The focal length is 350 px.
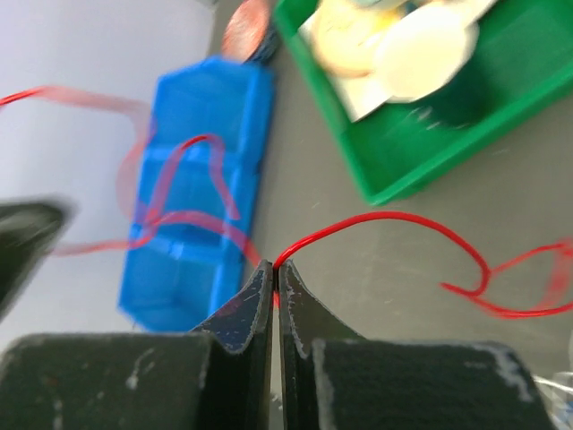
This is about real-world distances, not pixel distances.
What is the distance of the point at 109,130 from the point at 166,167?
170mm

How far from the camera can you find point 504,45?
1.155 ft

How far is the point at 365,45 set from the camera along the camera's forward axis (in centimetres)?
44.8

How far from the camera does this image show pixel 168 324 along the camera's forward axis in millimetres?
633

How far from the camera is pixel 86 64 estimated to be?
2.259 ft

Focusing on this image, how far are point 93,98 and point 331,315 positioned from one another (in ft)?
2.585

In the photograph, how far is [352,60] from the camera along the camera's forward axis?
457 mm

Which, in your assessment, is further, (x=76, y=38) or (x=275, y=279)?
(x=76, y=38)

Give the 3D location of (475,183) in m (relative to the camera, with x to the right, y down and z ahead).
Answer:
(0.195, -0.036, 0.358)

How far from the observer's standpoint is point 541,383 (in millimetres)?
301

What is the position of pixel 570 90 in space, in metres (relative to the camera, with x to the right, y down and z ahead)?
(0.249, -0.112, 0.303)

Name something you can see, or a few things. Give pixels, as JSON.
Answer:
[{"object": "red cable", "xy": [393, 217]}]

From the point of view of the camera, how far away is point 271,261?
0.553 m

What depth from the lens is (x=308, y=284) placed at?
0.495m

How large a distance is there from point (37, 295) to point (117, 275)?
0.515ft

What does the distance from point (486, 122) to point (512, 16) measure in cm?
14.1

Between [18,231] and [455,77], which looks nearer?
[18,231]

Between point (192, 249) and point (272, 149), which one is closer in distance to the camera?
point (192, 249)
